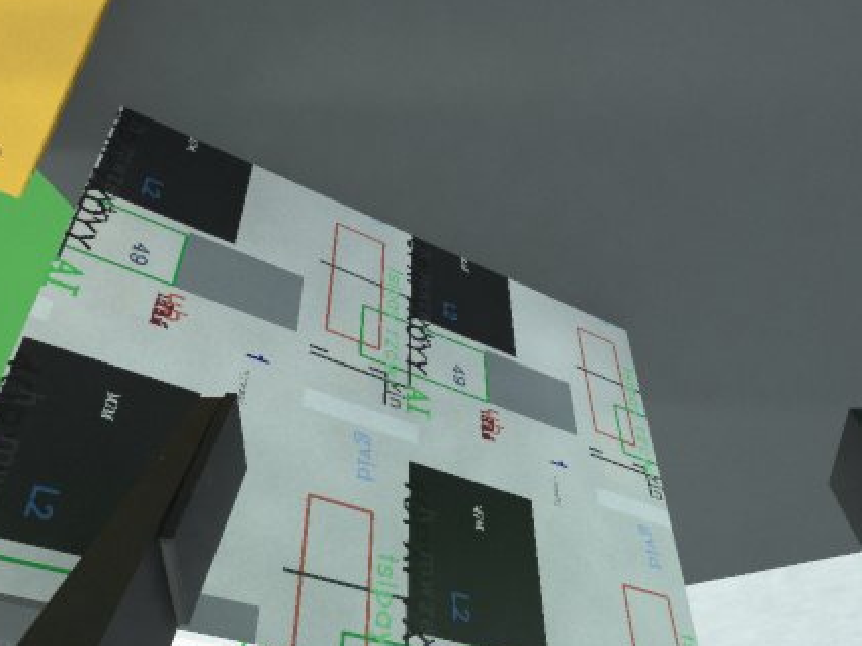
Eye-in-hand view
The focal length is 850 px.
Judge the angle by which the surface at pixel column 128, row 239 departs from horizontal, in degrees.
90 degrees.
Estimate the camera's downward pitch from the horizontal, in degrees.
42 degrees.
